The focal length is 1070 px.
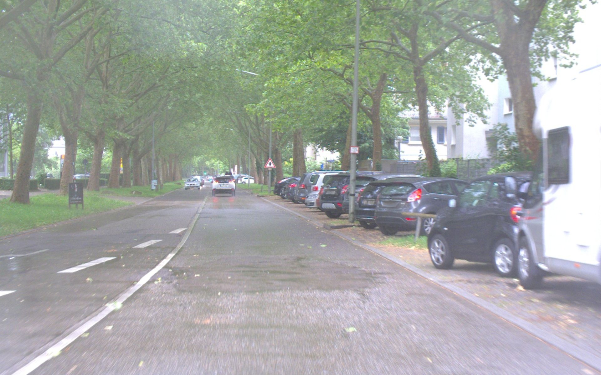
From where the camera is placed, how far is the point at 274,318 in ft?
38.1

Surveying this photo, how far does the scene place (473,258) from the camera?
668 inches

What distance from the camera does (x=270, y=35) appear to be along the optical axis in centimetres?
4071

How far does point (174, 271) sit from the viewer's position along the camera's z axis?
17.5m

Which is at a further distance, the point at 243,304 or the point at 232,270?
the point at 232,270

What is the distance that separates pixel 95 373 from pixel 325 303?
16.8ft

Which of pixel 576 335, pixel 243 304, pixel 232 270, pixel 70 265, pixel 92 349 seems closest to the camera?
pixel 92 349

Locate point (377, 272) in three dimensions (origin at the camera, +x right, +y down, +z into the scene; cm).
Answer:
(129, 144, 1744)

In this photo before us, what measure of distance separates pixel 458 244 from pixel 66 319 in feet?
24.1

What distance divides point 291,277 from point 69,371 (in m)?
7.66

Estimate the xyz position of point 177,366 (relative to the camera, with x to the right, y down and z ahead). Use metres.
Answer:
(-0.99, 1.48, 8.75)

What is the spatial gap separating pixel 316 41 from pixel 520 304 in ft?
84.0

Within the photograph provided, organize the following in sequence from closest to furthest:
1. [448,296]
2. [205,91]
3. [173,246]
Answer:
[448,296] < [173,246] < [205,91]

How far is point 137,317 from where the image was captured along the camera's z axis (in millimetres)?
11665

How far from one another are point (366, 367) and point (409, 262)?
1077cm

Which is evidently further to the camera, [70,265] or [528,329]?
[70,265]

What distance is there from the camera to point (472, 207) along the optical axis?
1701 cm

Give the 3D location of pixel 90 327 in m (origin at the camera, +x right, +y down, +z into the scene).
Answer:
(-2.15, 1.47, 11.10)

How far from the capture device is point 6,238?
28421mm

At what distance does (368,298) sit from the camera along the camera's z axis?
544 inches

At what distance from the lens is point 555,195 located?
1272 centimetres

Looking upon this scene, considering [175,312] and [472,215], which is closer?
[175,312]

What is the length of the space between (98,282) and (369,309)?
5.05 meters
